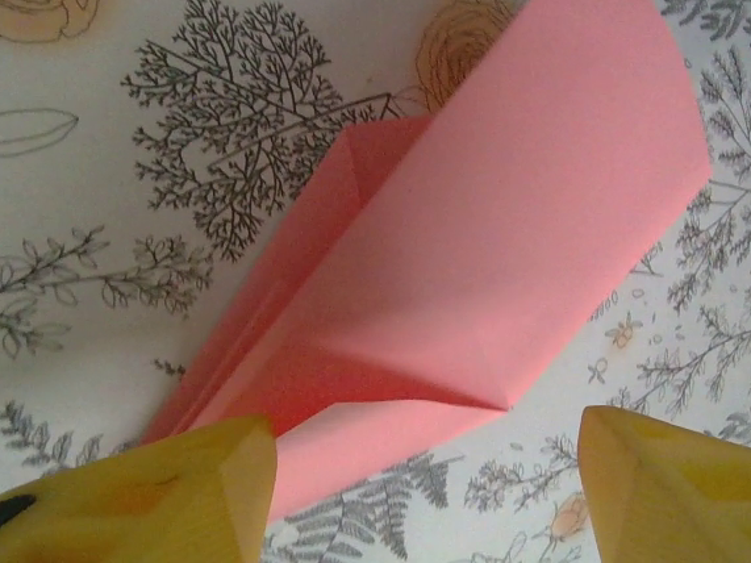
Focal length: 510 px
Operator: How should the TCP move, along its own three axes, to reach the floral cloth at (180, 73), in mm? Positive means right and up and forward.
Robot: [-54, +58, +49]
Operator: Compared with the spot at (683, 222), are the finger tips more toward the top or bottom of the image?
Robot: Bottom.
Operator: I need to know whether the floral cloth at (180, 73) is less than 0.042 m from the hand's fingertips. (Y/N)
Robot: N.
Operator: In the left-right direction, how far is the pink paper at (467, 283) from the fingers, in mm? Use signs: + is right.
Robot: +11
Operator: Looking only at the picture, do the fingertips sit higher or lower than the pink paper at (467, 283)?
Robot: Lower.
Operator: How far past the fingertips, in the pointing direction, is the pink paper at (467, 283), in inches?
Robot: 2.0
